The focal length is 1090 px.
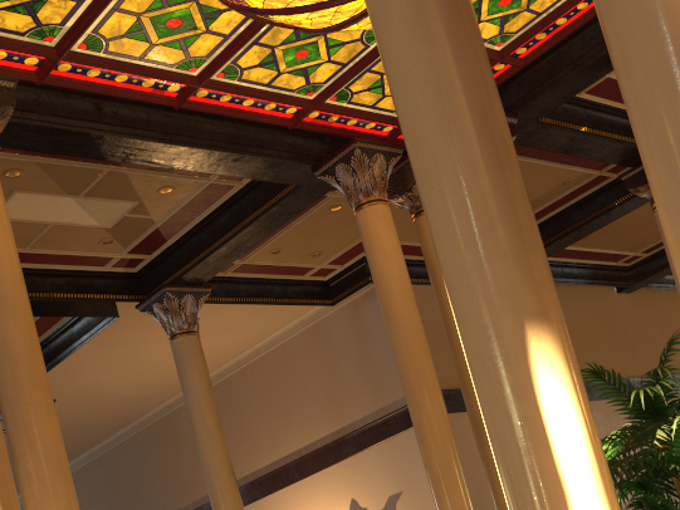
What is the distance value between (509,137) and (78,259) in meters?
9.51

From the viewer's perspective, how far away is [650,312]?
19.5 metres

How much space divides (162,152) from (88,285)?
3.37 metres

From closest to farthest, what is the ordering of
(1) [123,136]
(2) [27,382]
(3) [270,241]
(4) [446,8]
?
(4) [446,8] < (2) [27,382] < (1) [123,136] < (3) [270,241]

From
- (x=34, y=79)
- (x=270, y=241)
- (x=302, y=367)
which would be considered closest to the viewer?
(x=34, y=79)

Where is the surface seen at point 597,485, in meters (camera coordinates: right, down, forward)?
(0.81, 0.71, 3.31)

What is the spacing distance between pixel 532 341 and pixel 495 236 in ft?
1.19

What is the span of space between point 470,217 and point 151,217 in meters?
8.80

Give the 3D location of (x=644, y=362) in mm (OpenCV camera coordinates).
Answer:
(5292, 1793, 18715)

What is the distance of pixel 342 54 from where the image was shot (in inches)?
393

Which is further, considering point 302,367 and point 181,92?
point 302,367

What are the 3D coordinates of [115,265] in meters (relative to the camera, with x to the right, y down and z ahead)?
(-2.54, 0.16, 13.06)

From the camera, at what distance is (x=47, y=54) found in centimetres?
888

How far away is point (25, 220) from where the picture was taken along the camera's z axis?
11.4m

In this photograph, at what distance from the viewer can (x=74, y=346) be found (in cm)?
1444

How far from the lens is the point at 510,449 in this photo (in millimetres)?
3397

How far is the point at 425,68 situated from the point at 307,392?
44.0 ft

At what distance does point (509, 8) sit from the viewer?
9.95 metres

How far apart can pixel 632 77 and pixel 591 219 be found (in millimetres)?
12055

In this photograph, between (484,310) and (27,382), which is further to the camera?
(27,382)

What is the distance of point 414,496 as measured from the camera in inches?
596

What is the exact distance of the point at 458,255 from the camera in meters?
3.61

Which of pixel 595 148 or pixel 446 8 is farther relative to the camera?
pixel 595 148
